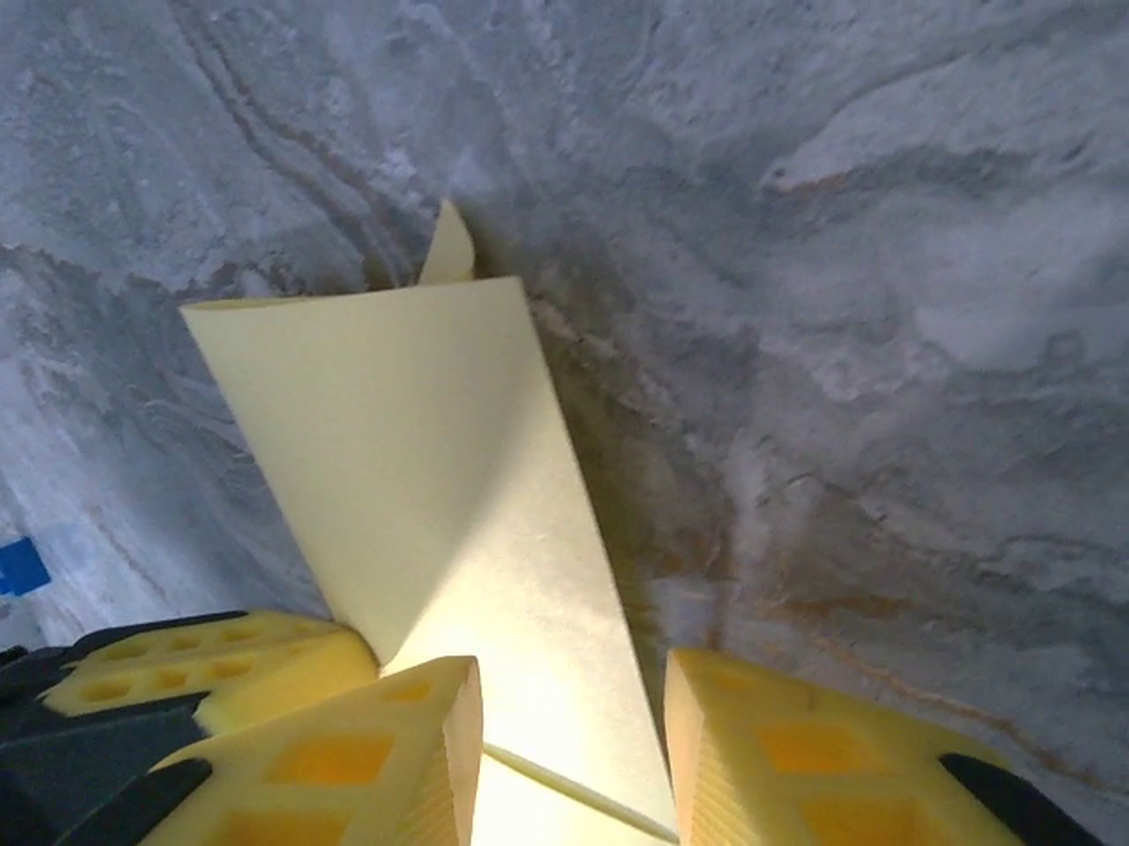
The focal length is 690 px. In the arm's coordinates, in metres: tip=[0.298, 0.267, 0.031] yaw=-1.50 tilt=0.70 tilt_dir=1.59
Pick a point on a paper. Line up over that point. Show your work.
Paper: pixel (397, 413)
Going straight down, the gripper lands at: (634, 630)
Offset right in the image ≈ -0.042 m
Offset up in the image ≈ 0.027 m
Image right, in the arm's axes = (cos(yaw), sin(yaw)) = (cos(-1.50), sin(-1.50)) = (0.071, -0.997)
Image up, in the arm's axes = (-sin(yaw), cos(yaw)) = (0.997, 0.071)
Move = offset right × image right + offset up × image up = -0.042 × (0.071, -0.997) + 0.027 × (0.997, 0.071) = (0.024, 0.044) m
New position = tip + move = (0.298, 0.267) + (0.024, 0.044) = (0.322, 0.311) m
Distance to move = √(0.024² + 0.044²) = 0.050 m
Already lined up (within 0.02 m)? 0.050 ≥ 0.02, so no
